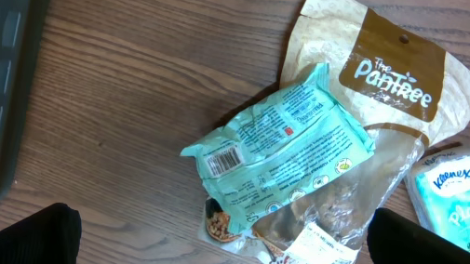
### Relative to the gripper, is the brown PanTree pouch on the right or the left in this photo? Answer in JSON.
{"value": "right"}

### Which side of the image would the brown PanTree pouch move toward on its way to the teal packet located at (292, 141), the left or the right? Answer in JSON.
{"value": "left"}

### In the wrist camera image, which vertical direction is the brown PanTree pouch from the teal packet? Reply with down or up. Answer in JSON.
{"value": "up"}

